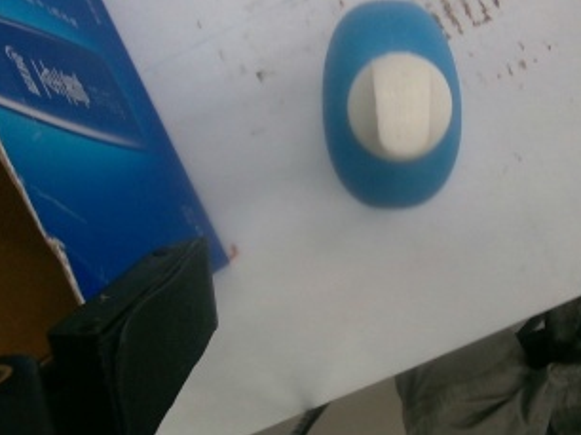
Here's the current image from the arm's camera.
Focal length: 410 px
To pick up the white cap, how wide is it across (meters)? Digits only. Answer: 0.032
What distance separates the white cap at (399, 97) from the blue carton at (73, 126) (meters)? Digits only. Answer: 0.174
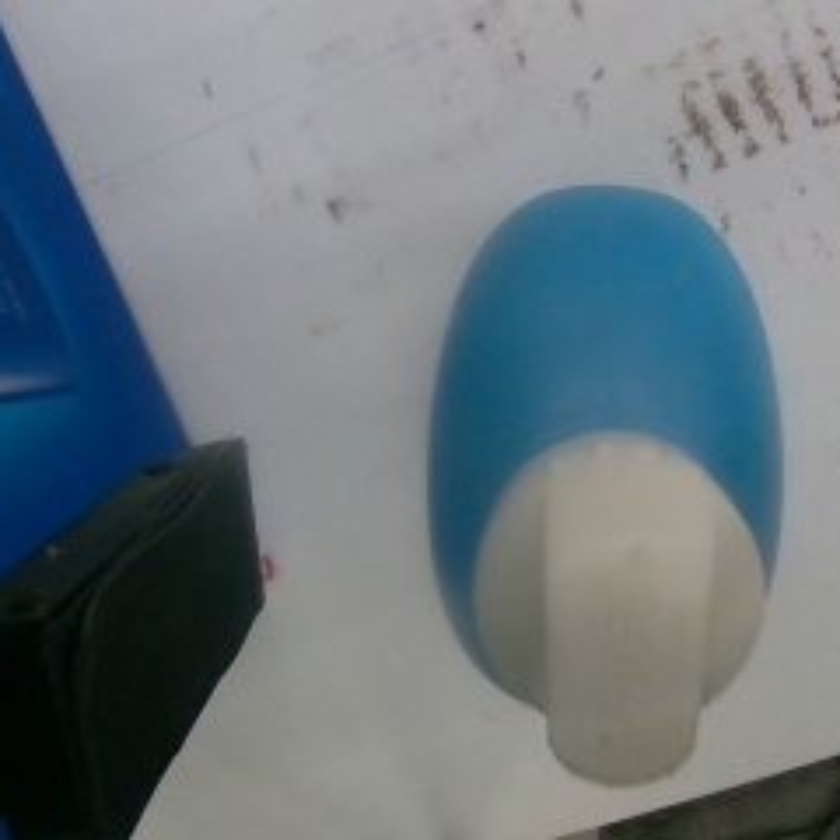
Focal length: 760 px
What distance separates the white cap at (621, 589) from the blue spray bottle at (603, 470) (meters)? Digits only. Answer: 0.014
